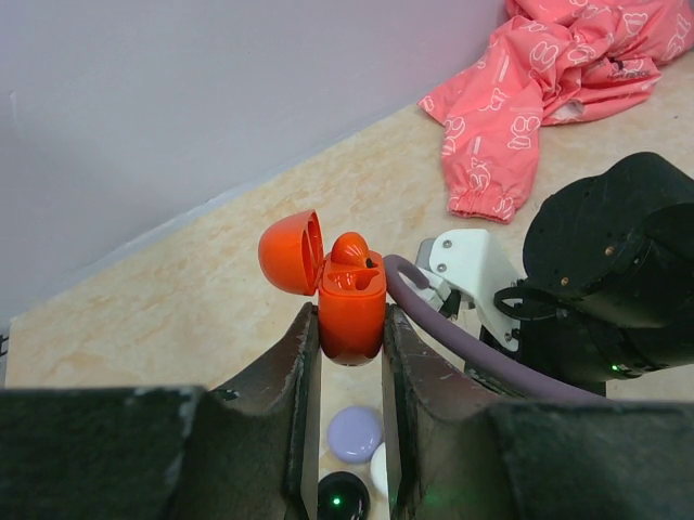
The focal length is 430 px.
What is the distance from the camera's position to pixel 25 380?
537mm

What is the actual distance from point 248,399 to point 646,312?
0.579 ft

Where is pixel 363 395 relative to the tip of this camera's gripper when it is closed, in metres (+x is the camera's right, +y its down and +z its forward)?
(0.010, 0.112, 0.261)

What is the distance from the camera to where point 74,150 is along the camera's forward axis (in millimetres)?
566

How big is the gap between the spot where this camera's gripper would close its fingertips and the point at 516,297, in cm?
12.8

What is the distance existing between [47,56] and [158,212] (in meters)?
0.248

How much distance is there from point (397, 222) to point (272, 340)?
221 millimetres

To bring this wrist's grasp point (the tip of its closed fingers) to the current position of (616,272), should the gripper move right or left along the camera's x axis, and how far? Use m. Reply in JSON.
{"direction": "right", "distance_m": 0.102}

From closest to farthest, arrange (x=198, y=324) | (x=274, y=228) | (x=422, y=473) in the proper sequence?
(x=422, y=473)
(x=274, y=228)
(x=198, y=324)

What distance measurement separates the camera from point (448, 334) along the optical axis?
13.2 centimetres

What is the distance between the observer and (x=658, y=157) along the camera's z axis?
0.559 ft

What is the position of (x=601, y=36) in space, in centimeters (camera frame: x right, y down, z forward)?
(35.2, -31.7, 59.2)

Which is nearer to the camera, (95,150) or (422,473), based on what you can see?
(422,473)

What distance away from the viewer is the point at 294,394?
0.079 metres

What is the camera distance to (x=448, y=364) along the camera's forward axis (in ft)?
0.312

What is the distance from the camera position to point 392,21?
671 millimetres

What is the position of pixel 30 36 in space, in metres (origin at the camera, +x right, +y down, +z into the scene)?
(-0.367, -0.256, 0.479)

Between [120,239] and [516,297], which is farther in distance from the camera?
[120,239]

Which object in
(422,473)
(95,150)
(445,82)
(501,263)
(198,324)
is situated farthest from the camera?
(445,82)

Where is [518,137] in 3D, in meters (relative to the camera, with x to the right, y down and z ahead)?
(0.228, -0.170, 0.578)

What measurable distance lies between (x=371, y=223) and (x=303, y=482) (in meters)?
0.499

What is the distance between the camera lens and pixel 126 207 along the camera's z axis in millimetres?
644

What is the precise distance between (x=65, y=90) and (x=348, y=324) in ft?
1.927

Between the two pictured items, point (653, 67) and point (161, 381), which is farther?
point (653, 67)

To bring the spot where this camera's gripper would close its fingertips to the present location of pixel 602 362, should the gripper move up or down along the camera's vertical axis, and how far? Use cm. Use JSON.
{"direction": "down", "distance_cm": 3.6}

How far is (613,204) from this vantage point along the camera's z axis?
0.558 feet

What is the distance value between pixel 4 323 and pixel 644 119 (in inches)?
38.50
